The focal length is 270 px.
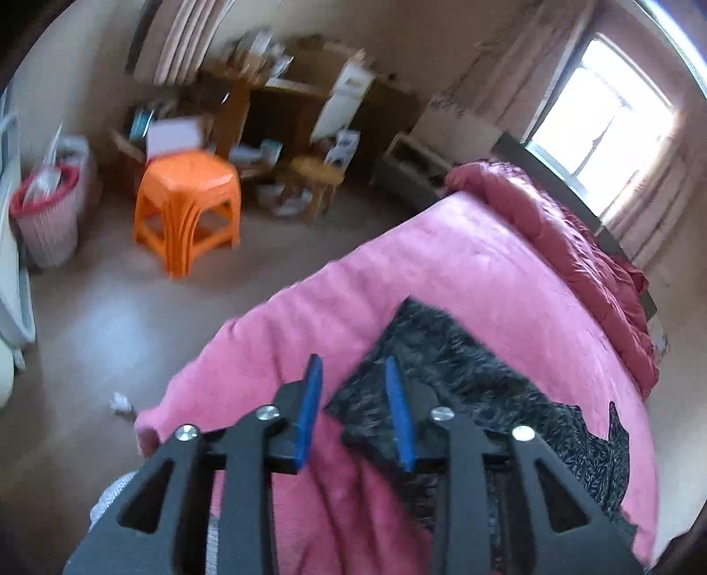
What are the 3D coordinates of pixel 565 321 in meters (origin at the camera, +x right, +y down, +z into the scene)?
(0.538, 0.063, 0.531)

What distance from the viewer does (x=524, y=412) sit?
0.215 meters

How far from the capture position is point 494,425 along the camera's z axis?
194 mm

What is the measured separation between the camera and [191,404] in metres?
0.119

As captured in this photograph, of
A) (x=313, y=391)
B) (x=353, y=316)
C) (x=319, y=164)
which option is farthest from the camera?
(x=319, y=164)

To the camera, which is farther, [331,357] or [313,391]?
[331,357]

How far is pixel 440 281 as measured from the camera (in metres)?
0.359

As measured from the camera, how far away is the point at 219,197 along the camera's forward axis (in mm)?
632

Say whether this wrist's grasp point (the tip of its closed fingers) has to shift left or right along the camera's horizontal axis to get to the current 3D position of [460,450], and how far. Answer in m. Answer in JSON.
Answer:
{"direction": "right", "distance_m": 0.028}

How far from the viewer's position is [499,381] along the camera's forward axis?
0.229 meters

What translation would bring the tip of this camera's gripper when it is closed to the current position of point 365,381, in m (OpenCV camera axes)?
(0.009, 0.024, 0.053)

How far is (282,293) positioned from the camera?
0.233m

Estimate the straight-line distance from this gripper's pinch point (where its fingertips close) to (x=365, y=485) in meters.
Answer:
0.079

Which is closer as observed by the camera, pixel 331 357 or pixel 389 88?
pixel 331 357

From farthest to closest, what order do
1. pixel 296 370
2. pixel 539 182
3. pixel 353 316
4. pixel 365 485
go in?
pixel 539 182 → pixel 353 316 → pixel 296 370 → pixel 365 485

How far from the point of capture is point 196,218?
58.7cm

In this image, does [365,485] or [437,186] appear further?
[437,186]

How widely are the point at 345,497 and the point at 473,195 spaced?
1135mm

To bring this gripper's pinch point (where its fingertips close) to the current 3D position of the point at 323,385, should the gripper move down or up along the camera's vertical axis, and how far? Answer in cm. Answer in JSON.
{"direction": "down", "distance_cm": 2.7}

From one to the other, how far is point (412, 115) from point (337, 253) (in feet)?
4.362

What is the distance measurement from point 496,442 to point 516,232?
1043 millimetres

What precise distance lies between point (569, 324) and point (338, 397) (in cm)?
68.5

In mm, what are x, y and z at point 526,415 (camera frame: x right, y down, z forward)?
(175, 118, 213)

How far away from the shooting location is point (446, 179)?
1057 mm

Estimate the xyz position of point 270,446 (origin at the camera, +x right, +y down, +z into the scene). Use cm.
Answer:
(-2.3, 4.1, 6.5)

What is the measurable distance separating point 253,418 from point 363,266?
9.82 inches

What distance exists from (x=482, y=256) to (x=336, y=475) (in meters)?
0.497
